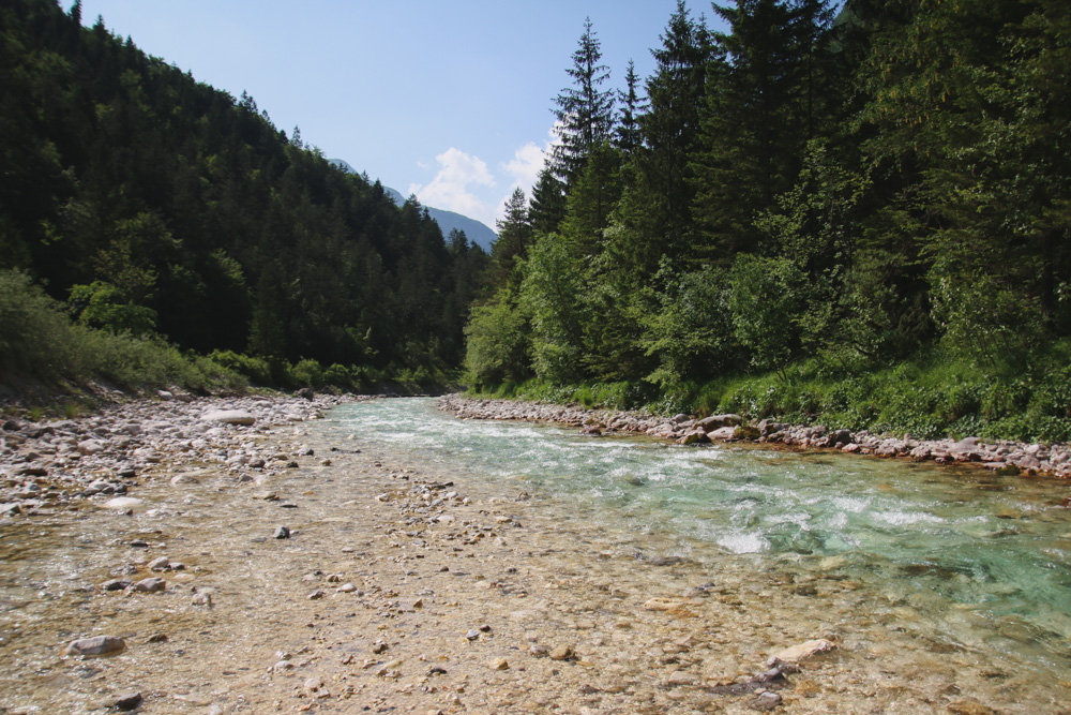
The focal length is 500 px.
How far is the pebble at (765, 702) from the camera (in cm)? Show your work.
Endpoints: (754, 708), (778, 694)
Real size ≈ 15.4 cm
Size in pixels = √((778 − 754)² + (708 − 694)²) = 28 px
Distance = focal length × real size / size in pixels = 500 × 15.4 / 28 = 275.0 cm
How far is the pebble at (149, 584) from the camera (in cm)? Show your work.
Endpoints: (132, 585), (165, 585)
Real size ≈ 27.9 cm
Size in pixels = 165 − 132 = 33 px
Distance = focal length × real size / size in pixels = 500 × 27.9 / 33 = 422.7 cm
